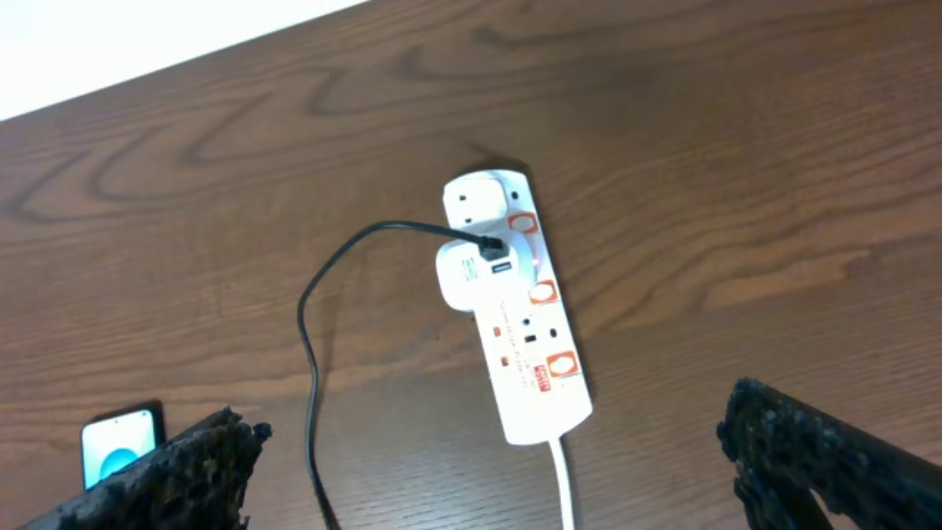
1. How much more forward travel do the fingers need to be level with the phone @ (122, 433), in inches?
9.4
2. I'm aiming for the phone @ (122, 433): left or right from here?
left
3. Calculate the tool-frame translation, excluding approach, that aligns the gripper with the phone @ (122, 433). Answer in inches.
11.8 left, 9.2 down
